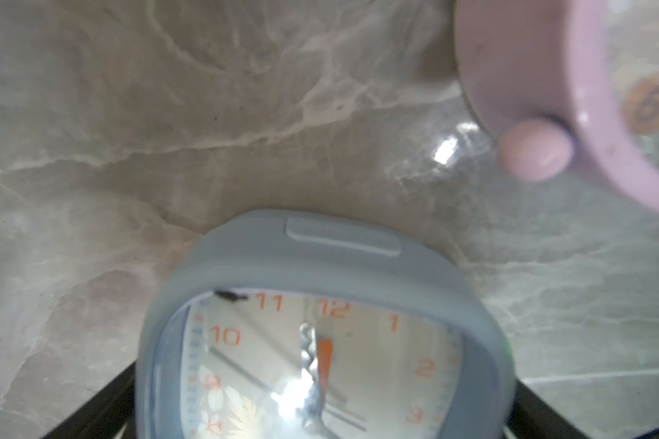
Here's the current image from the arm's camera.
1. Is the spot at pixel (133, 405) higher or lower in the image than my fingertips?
Lower
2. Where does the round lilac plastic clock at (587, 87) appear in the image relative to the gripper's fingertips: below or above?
Above
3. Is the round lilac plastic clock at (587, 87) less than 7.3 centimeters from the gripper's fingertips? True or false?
False
